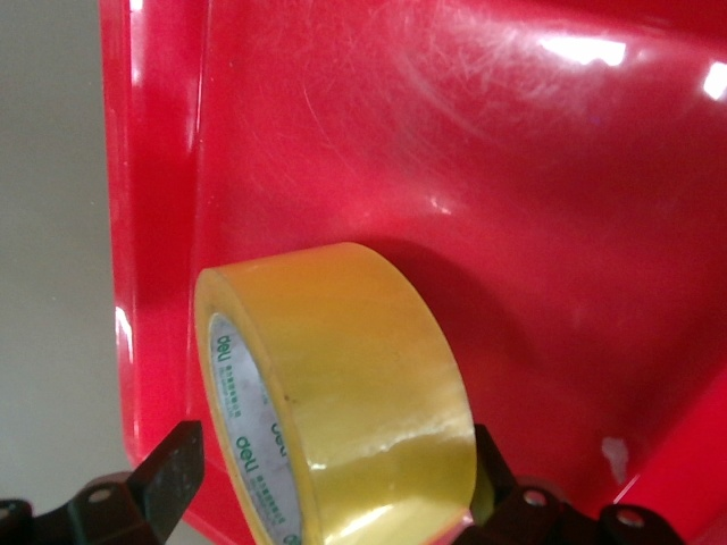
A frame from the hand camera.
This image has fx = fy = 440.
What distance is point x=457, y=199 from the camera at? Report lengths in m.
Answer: 0.15 metres
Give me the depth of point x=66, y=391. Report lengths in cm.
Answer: 35 centimetres
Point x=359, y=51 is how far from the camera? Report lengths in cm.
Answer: 15 centimetres
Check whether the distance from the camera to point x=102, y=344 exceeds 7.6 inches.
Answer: yes
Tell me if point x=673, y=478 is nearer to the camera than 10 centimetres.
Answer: no
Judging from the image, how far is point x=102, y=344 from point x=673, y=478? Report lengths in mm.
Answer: 324 millimetres
